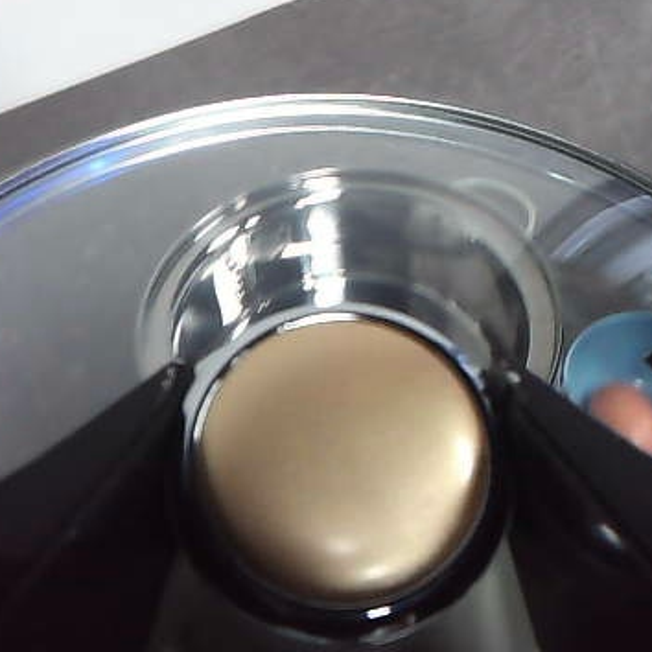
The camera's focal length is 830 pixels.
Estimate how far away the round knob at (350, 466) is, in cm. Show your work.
Real size: about 3.6 cm
Opposite edges: (266, 339), (426, 580)
Apparent size = sqrt((426 - 266)^2 + (580 - 339)^2) = 289 px
Depth = focal length * real size / apparent size = 830 * 3.6 / 289 = 10.3 cm
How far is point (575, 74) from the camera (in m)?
0.836
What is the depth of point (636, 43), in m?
0.867
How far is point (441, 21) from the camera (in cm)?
91.6
